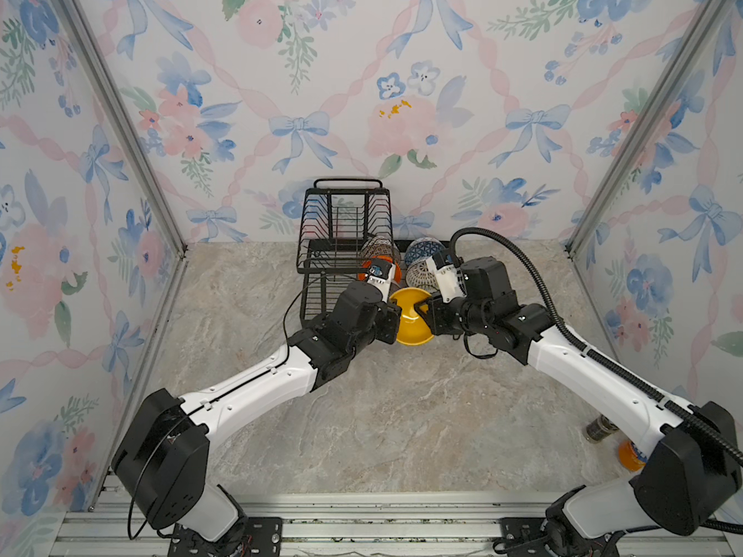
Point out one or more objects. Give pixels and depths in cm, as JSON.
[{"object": "blue triangle patterned bowl", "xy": [426, 247], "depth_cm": 115.5}, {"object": "black wire dish rack", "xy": [346, 220], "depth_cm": 120.5}]
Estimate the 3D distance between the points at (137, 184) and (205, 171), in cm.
17.2
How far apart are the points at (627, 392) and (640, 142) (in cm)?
76.0
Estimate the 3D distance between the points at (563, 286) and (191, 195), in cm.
105.4
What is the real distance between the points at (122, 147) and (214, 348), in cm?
52.2
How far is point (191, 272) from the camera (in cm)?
117.1
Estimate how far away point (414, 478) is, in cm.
82.7
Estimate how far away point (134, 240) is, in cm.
103.2
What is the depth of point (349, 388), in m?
0.953
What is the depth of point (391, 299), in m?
0.787
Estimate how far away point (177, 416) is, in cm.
46.6
